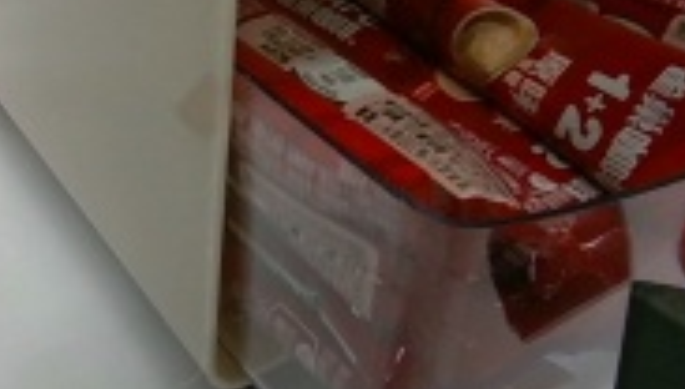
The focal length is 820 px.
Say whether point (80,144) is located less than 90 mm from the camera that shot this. no
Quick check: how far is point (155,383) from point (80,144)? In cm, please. The distance is about 5.1 cm.
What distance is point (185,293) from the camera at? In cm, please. 13.3 cm from the camera.
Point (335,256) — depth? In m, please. It's 0.102 m away.
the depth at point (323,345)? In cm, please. The camera is 11.2 cm from point (323,345).
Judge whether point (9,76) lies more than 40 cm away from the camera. no
